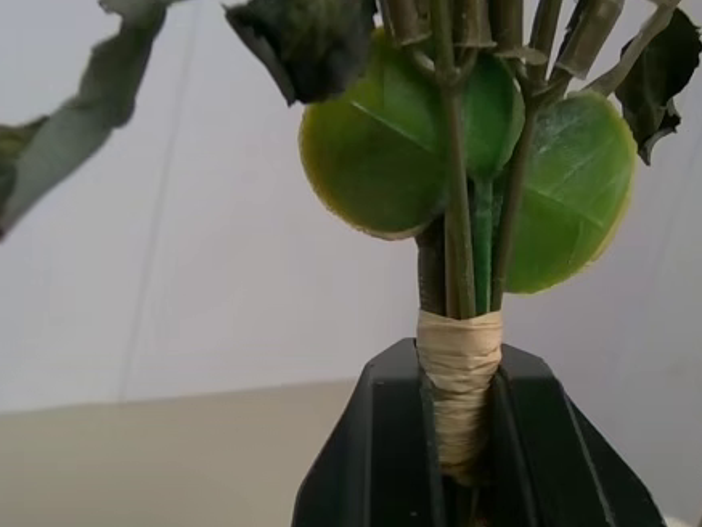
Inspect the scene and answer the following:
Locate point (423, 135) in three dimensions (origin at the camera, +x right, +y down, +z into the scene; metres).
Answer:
(0.009, -0.016, 0.082)

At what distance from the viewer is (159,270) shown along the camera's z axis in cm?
59.7

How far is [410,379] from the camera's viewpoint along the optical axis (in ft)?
0.26

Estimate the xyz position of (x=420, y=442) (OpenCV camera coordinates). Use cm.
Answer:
(0.8, 1.9, 6.7)

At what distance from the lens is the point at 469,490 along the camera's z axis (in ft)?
0.26

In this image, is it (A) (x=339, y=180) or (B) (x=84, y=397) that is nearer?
(A) (x=339, y=180)

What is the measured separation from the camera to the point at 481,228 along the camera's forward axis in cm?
8.2

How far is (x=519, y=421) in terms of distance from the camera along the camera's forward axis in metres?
0.07

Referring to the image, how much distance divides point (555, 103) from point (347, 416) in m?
0.05

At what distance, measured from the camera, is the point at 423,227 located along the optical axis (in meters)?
0.08

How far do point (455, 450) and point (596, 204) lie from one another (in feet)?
0.12

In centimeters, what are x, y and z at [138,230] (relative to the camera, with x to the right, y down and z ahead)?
(-18.6, -2.8, 57.2)

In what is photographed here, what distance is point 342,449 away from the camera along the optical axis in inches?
2.66

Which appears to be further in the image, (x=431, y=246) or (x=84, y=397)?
(x=84, y=397)

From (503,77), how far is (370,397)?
44mm

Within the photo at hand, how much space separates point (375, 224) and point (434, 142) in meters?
0.01

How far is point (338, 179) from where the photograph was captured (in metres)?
0.09

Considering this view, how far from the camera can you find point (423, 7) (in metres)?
0.08

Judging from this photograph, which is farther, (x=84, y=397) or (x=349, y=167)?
(x=84, y=397)
